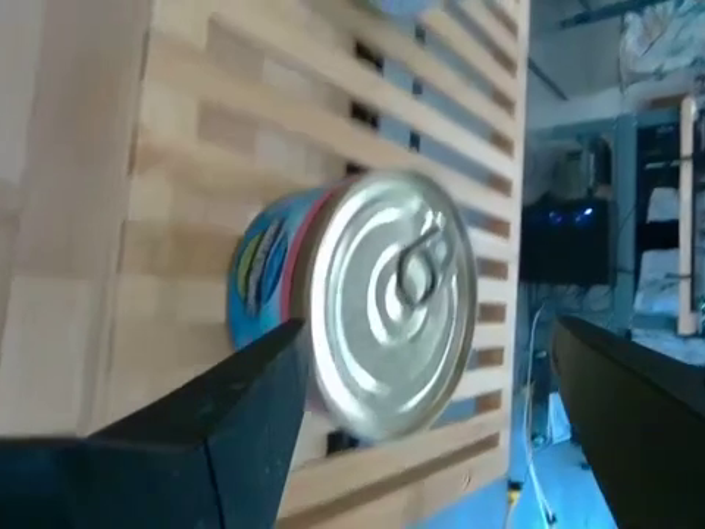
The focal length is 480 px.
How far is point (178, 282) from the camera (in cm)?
14.0
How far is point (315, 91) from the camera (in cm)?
18.3
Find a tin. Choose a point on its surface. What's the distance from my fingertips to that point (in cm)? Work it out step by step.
Where the fingertips would meet: pixel (426, 343), depth ≈ 10.9 cm
Tin: pixel (354, 262), depth ≈ 13.8 cm
Forward = object depth − fingertip depth = 13.8 − 10.9 = 2.9 cm
Right of the fingertips ≈ -1.8 cm
Down from the fingertips ≈ -1.8 cm
Straight-line distance = √(forward² + right² + down²) = √(2.9² + (-1.8)² + (-1.8)²) = 3.9 cm
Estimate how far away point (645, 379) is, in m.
0.074
